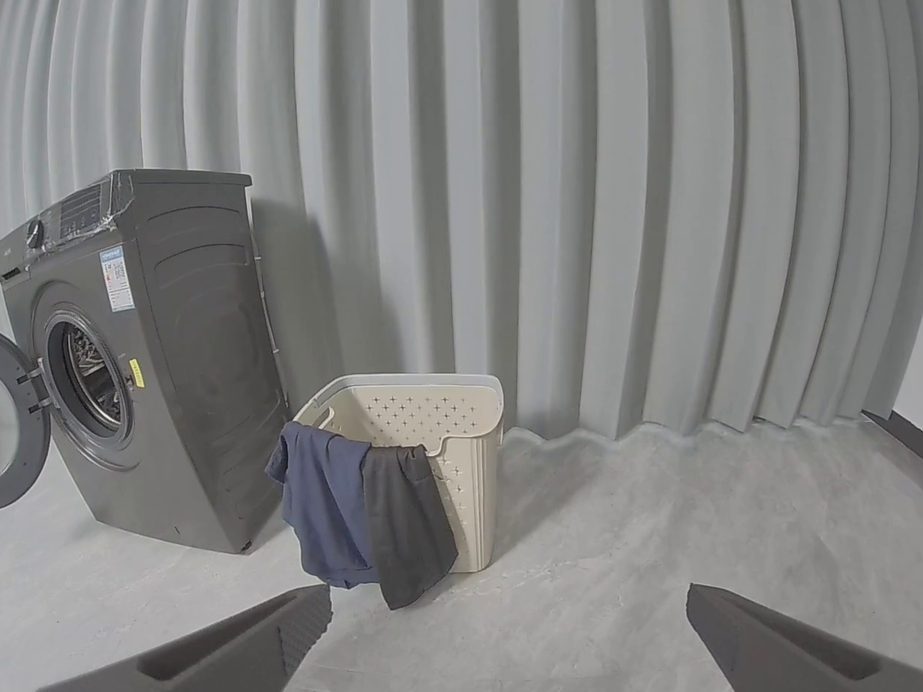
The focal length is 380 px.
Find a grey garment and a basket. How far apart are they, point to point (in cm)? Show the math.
Grey garment: pixel (412, 540), depth ≈ 63.7 cm
Basket: pixel (451, 415), depth ≈ 85.8 cm
Difference across the image ≈ 21.4 cm
Depth difference = 85.8 - 63.7 = 22.1 cm
Total distance = sqrt(difference across the image^2 + depth difference^2) = sqrt(21.4^2 + 22.1^2) = 30.8 cm
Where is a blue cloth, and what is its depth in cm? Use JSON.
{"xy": [314, 466], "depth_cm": 60.9}
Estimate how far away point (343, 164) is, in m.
0.88
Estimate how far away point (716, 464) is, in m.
1.08
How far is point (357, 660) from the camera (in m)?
0.57
